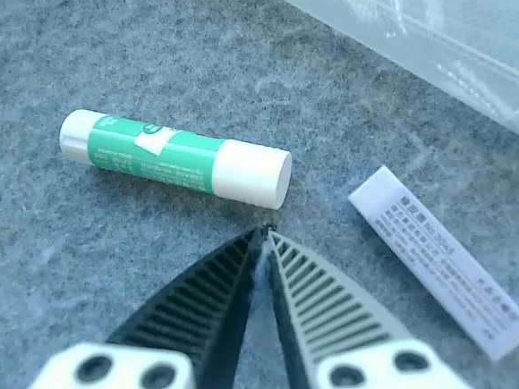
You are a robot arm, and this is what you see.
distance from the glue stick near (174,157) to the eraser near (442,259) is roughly 3.7 inches
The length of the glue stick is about 3.5 inches.
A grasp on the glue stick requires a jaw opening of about 0.8 inches.
